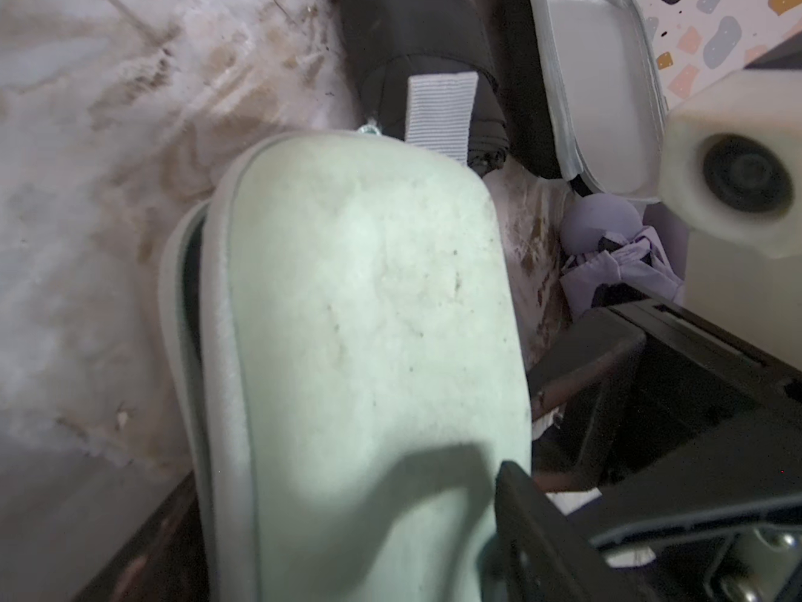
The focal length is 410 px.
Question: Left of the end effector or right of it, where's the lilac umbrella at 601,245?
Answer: right

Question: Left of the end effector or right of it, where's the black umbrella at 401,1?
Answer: right

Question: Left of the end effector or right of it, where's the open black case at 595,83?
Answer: right

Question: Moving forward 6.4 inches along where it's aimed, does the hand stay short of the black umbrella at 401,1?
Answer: no

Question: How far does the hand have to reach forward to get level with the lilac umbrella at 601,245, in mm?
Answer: about 136 millimeters

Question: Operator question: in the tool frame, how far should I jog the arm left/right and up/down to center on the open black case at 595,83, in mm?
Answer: right by 181 millimeters and up by 55 millimeters

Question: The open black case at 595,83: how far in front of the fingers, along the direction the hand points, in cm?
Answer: about 26.8 centimeters

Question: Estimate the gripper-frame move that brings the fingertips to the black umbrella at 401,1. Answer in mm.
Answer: right by 15 millimeters, up by 97 millimeters and forward by 102 millimeters

